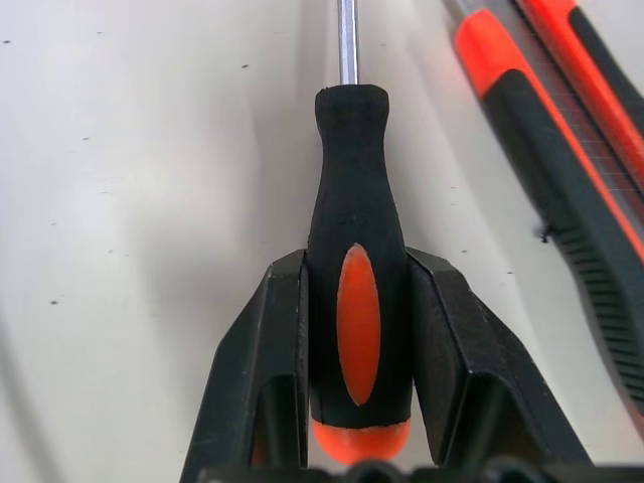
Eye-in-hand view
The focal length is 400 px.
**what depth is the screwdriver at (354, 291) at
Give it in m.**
roughly 0.077 metres

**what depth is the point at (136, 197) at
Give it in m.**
roughly 0.102 metres

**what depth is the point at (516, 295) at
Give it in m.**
roughly 0.102 metres

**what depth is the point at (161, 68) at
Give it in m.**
roughly 0.110 metres

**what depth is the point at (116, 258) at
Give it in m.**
roughly 0.098 metres

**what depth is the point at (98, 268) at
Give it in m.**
roughly 0.098 metres

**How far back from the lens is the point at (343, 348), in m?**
roughly 0.077 metres

